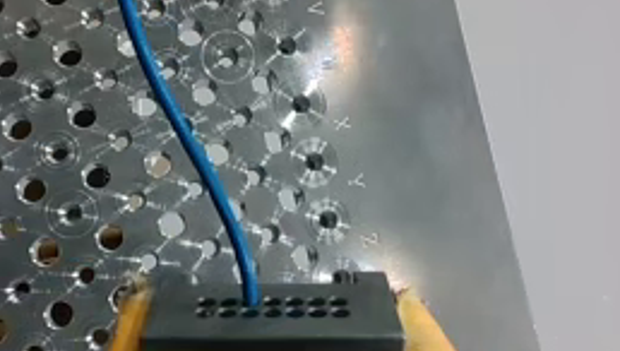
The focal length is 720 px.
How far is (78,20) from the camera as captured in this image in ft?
0.758

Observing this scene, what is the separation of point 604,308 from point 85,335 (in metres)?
0.182

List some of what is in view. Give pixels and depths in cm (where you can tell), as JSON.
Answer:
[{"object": "black connector", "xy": [270, 332], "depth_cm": 10.7}, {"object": "blue cable", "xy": [174, 116]}]

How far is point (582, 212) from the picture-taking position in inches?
10.55

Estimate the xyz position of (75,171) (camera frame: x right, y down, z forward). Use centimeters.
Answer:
(-7.4, -0.1, 22.4)

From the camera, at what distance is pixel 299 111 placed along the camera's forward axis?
9.56 inches

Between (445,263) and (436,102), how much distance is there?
0.181 feet

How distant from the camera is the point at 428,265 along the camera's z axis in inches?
9.65

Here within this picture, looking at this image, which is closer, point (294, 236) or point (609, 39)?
point (294, 236)

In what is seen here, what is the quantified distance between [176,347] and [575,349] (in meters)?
0.200

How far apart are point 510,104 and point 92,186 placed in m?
0.148

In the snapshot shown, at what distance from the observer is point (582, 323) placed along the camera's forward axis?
26.5cm

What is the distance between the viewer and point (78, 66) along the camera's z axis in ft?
0.751

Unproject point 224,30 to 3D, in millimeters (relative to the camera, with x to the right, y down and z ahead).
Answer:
(-28, -48, 241)

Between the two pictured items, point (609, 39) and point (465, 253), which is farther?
point (609, 39)

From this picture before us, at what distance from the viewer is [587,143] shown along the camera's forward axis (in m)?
0.271

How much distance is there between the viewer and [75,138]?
0.226m

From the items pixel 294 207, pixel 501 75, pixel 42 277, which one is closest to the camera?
pixel 42 277
